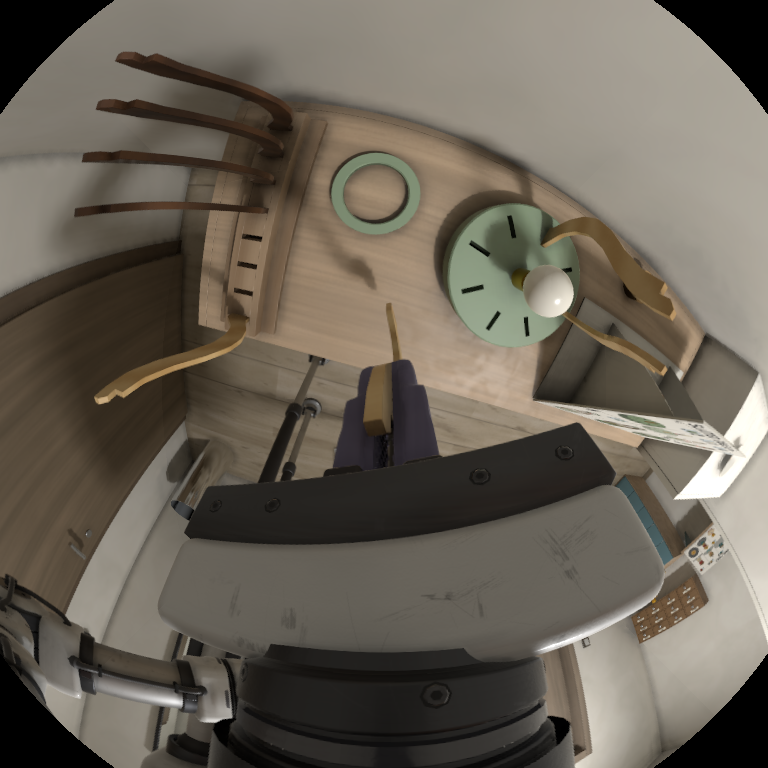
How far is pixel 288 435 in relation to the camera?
730mm

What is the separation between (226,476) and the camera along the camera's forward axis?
160.4 centimetres

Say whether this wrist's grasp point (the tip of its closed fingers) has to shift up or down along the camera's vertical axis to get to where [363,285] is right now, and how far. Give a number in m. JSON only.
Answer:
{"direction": "up", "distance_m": 0.125}

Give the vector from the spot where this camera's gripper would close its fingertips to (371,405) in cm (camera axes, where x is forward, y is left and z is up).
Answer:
(-6.2, 0.7, -1.0)

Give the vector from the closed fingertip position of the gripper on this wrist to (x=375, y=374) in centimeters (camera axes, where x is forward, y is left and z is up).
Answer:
(-3.9, 0.6, 0.1)

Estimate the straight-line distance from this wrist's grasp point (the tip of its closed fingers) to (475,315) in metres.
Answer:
0.227

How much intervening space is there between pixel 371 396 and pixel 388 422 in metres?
0.010

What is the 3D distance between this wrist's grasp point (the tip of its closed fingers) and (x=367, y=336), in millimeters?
245

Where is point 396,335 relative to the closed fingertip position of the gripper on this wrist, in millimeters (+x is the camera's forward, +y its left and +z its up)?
(112, -9, 43)

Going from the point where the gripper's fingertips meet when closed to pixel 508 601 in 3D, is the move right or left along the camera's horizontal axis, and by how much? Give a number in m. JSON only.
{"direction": "right", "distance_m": 0.016}

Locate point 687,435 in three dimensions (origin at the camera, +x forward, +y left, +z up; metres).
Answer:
(0.227, -0.428, -0.073)

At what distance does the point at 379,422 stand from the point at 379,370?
1.46 inches

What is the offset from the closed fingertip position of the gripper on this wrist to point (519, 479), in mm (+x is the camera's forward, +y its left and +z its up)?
(-100, -25, -23)

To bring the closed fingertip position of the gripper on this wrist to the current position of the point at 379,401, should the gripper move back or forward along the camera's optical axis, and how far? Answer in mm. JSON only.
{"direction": "back", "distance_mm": 61}

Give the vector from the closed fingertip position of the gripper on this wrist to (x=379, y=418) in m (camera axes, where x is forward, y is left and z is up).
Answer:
(-0.069, 0.004, -0.013)

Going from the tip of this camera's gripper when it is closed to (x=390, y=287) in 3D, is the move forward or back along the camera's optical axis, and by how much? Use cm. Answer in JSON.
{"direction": "forward", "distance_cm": 20.0}

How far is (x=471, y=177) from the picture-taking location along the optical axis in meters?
0.274

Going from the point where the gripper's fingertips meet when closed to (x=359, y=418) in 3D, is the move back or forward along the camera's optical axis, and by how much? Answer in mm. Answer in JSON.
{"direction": "back", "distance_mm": 44}

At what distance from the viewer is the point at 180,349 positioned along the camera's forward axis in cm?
115.6
